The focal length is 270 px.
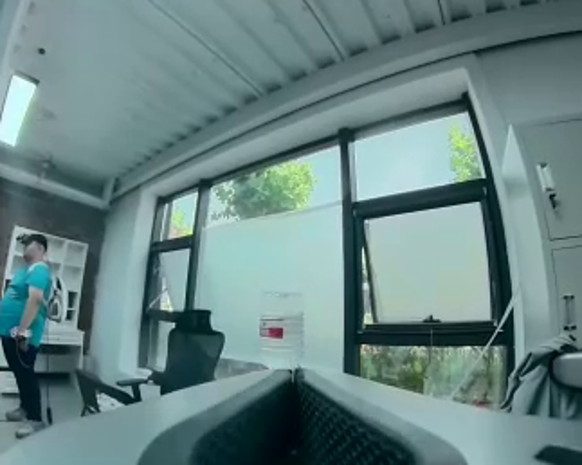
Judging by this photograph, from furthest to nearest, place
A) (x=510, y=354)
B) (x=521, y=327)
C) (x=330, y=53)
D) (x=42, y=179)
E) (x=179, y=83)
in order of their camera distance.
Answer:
(x=42, y=179)
(x=179, y=83)
(x=330, y=53)
(x=510, y=354)
(x=521, y=327)

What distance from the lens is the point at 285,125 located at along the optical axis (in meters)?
2.301

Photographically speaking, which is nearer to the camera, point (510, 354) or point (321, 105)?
point (510, 354)

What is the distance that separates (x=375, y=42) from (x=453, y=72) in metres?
0.614

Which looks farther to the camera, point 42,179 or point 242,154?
point 42,179

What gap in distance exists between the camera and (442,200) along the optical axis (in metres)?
1.725

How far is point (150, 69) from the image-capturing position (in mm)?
1981

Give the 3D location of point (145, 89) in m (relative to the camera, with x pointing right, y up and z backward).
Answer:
(-1.354, 1.340, -2.206)

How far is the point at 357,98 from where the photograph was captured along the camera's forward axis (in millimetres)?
1949

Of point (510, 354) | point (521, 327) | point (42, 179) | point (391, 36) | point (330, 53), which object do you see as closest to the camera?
point (521, 327)

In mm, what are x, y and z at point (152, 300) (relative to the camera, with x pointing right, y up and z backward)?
(-1925, -932, -3482)

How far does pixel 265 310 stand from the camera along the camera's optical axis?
4.969 feet

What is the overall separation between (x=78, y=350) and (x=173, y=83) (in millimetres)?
3821

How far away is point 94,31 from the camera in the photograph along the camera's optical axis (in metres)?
1.532

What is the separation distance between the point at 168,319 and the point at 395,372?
9.127 ft

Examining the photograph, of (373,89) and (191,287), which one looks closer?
(373,89)

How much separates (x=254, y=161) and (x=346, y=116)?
1.132 m

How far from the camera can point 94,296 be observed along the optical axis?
12.738 ft

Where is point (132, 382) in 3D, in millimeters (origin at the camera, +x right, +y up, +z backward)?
(-1210, -1142, -1743)

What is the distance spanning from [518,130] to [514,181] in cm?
27.0

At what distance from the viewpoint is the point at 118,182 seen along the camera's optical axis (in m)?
3.974

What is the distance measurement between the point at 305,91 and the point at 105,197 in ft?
12.180

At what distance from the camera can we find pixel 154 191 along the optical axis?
3.642 m
